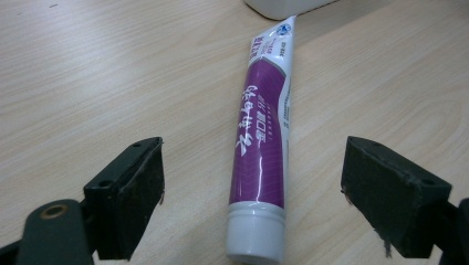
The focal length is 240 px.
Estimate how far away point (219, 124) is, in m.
0.174
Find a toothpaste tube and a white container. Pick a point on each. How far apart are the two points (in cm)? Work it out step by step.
Toothpaste tube: pixel (256, 215), depth ≈ 11.2 cm
White container: pixel (275, 11), depth ≈ 24.4 cm
Difference across the image ≈ 16.6 cm
Depth difference = 24.4 − 11.2 = 13.2 cm
Distance = √(difference across the image² + depth difference²) = √(16.6² + 13.2²) = 21.2 cm
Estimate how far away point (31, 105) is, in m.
0.177
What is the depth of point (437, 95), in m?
0.198
